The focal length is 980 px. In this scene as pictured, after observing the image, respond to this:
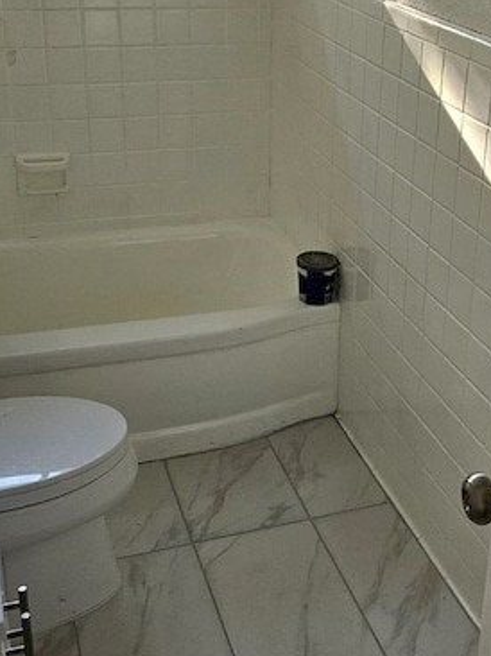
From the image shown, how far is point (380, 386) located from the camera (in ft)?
8.58

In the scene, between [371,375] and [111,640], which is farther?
[371,375]

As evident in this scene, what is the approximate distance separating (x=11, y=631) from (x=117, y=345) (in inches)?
55.4

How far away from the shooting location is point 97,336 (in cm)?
266

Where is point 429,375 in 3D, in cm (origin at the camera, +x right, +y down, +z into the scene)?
(44, 11, 231)

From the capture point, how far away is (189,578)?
234cm

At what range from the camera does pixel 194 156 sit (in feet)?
11.0

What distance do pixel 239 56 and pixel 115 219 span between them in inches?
27.1

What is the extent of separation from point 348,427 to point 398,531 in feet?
1.52

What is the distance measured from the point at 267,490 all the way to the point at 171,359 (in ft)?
1.43

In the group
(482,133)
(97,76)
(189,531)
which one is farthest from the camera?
(97,76)

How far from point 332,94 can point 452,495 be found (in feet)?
3.88

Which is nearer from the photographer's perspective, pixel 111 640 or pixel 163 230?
pixel 111 640

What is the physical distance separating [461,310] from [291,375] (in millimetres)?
839

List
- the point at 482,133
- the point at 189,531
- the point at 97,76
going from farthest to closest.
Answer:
the point at 97,76, the point at 189,531, the point at 482,133

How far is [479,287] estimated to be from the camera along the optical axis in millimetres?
2021

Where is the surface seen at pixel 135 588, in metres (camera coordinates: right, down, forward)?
(-0.24, 0.59, 2.31)

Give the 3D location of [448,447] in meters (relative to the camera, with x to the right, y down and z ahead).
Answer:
(0.47, 0.27, 2.23)

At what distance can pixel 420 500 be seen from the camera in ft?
7.97

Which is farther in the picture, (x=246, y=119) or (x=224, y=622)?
(x=246, y=119)

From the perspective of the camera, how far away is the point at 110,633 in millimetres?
2190

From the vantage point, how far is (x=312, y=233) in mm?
3043

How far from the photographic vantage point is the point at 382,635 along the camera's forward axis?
2152 millimetres
